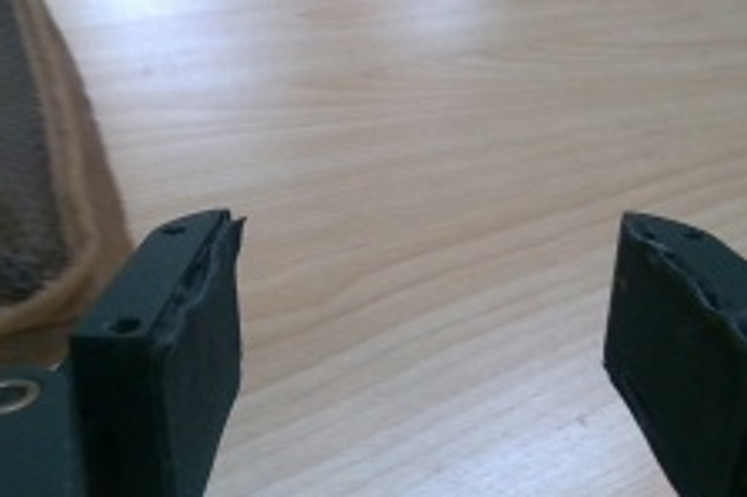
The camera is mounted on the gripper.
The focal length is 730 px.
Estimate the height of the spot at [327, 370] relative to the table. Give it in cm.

About 0.0 cm

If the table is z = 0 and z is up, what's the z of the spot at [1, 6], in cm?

About 4.5 cm

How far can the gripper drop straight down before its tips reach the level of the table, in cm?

About 9.7 cm

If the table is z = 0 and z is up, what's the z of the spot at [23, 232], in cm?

About 4.3 cm

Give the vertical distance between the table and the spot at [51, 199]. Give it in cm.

About 4.1 cm

